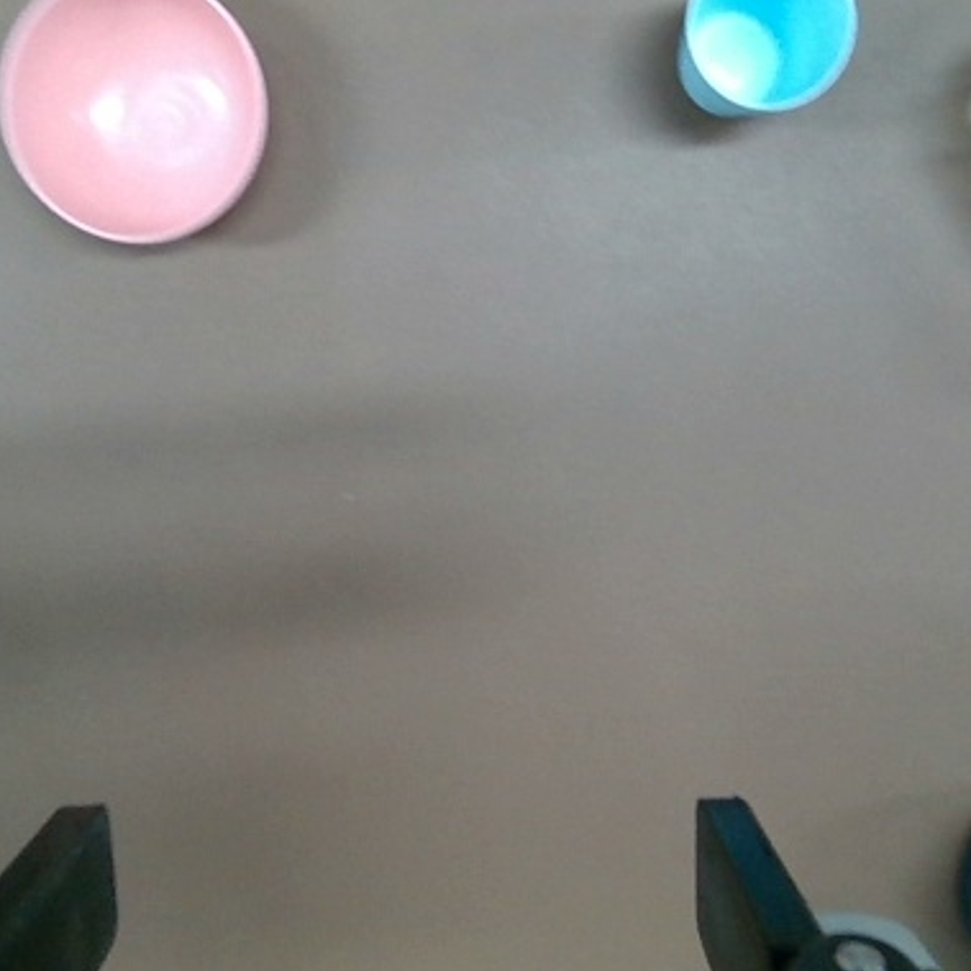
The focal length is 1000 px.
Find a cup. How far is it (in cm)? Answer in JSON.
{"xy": [767, 39], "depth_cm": 53.0}
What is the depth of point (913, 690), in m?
0.59
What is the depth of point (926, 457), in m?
0.56
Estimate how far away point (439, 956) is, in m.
0.63
